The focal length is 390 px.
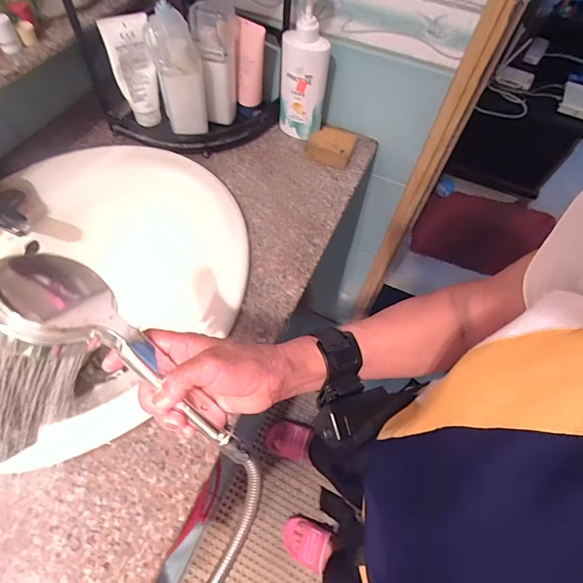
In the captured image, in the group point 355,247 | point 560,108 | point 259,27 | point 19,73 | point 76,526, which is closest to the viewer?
point 76,526

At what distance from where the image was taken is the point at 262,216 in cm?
66.2

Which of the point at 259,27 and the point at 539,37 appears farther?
the point at 539,37

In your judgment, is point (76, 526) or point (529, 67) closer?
point (76, 526)

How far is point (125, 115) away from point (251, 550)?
1.14 metres

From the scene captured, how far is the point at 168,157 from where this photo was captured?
0.69 metres

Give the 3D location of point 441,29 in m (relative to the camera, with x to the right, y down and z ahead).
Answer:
(0.231, -0.404, 0.584)

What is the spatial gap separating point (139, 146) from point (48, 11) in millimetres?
241

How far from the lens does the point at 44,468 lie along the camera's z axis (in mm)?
449

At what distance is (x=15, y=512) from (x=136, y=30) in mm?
684

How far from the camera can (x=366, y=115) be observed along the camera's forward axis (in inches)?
31.08

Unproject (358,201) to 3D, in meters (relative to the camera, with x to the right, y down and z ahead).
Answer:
(0.197, -0.266, 1.140)

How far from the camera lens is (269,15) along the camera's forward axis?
67.4cm

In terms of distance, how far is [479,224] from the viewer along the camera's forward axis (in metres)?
1.58

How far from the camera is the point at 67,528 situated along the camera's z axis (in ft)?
1.40

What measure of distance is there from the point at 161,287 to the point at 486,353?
565 mm

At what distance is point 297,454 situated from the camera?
47.14 inches

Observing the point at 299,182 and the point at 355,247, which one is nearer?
the point at 299,182

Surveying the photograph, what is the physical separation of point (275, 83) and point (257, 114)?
7.6cm

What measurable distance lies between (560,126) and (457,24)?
112.7cm

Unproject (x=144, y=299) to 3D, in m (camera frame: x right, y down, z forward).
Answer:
(-0.261, 0.013, 0.688)

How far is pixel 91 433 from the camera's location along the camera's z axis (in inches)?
18.24

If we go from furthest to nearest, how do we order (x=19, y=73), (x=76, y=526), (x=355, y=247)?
(x=355, y=247) → (x=19, y=73) → (x=76, y=526)
